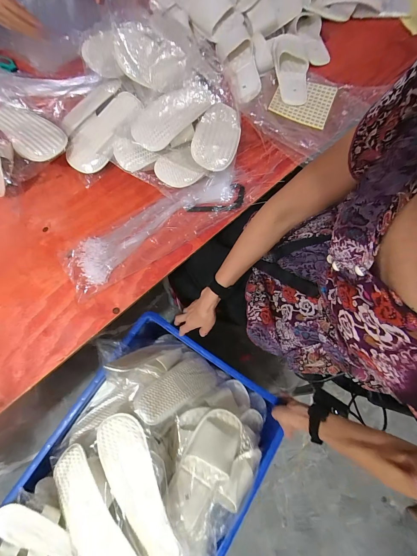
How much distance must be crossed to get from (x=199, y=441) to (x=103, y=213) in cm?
58.5

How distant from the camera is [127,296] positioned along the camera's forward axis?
585 mm

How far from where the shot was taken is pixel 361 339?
26.1 centimetres

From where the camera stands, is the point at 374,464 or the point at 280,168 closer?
the point at 374,464

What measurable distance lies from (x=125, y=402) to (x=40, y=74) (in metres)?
0.989

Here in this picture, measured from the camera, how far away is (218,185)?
0.650 meters

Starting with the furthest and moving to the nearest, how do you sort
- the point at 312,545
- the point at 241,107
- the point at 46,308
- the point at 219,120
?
the point at 312,545 > the point at 241,107 > the point at 219,120 > the point at 46,308

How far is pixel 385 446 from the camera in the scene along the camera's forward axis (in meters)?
0.383

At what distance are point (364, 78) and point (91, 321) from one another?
1085 mm

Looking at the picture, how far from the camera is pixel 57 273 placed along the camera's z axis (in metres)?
0.601

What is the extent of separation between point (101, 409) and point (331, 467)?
933 millimetres

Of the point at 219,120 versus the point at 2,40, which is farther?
the point at 2,40

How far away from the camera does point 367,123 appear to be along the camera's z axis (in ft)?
0.865

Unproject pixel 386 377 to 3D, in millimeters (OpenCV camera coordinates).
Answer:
(175, 98, 248)

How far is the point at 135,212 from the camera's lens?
64.3 cm

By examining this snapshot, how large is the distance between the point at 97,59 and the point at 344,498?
1.649m

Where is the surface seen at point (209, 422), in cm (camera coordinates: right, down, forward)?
(0.1, 32.8, 57.3)

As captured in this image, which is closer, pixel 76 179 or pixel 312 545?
pixel 76 179

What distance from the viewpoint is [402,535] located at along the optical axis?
94.2cm

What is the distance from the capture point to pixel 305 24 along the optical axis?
0.788m

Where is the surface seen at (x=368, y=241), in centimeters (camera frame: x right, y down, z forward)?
(16.1, -3.7, 25.5)

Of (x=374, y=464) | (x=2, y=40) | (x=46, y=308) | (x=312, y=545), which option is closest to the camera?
(x=374, y=464)

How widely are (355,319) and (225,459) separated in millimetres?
432
